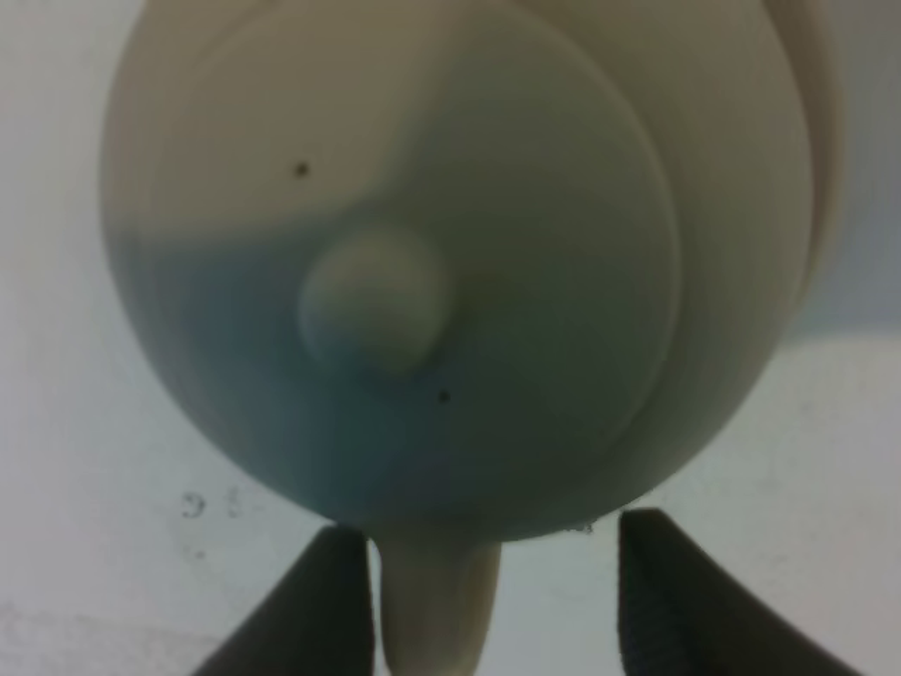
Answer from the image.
vertical gripper-frame offset to the knobbed lid at column 373, row 304 in centimeters?
=> 4.4 cm up
Where along the depth axis is the point at column 437, row 604, counting from the camera in centimeters?
=> 11.0 cm
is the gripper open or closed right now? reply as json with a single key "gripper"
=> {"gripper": "open"}
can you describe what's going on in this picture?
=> a big round pale object with a raised knob in the middle fills most of the view, sitting on a white, slightly marked surface. a pale stick-like part extends from it toward the bottom edge, where two dark gripper fingers can be seen. part of the round object is in shadow.
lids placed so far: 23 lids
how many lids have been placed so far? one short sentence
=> 23 lids have been placed so far.
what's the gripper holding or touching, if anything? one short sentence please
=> it doesn't seem to be gripping anything, though a pale stick-like part is between its fingers.
What's the sideways correction so the jaws line up with the knobbed lid at column 373, row 304 in centimeters?
=> 1.1 cm to the left
